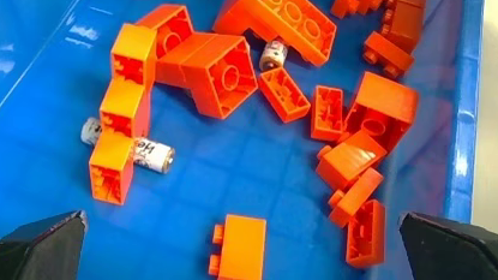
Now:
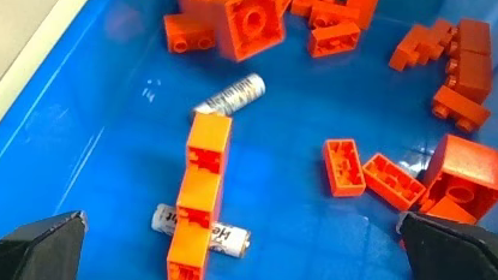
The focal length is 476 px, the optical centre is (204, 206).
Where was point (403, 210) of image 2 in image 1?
[322, 140]
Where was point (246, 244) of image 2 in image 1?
[169, 160]
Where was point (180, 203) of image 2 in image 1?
[103, 109]
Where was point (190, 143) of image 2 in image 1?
[114, 51]
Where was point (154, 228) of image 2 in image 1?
[82, 140]
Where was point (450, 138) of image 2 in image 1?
[368, 75]
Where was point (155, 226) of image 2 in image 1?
[84, 138]
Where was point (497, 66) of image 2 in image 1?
[427, 19]
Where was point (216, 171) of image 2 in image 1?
[140, 82]
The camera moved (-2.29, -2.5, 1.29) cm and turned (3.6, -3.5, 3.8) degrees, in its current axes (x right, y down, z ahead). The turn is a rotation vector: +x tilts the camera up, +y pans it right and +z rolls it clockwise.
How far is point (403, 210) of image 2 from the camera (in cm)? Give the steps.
In image 1: (322, 140)
Lens distortion: small
With the camera's turn undone = (322, 140) rotated by (-3.6, 3.5, -3.8) degrees = (349, 161)
Disparity in x = 349 - 403 = -54 px
Pixels from centre = 349 - 204 = 145 px
Depth = (focal length * move right - pixels from centre * move ahead) / disparity = (476 * (-2.29) - 145 * 1.29) / (-54) = (-1090.04 - 187.05) / (-54) = -1277.09 / (-54) = 23.6 cm
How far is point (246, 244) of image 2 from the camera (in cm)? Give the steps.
In image 1: (169, 160)
Lens distortion: small
With the camera's turn undone = (169, 160) rotated by (-3.6, 3.5, -3.8) degrees = (196, 192)
Disparity in y = 192 - 244 = -52 px
Pixels from centre = 192 - 206 = -14 px
Depth = (focal length * move down - pixels from centre * move ahead) / disparity = (476 * (-2.5) - (-14) * 1.29) / (-52) = (-1190 - (-18.06)) / (-52) = -1171.94 / (-52) = 22.5 cm
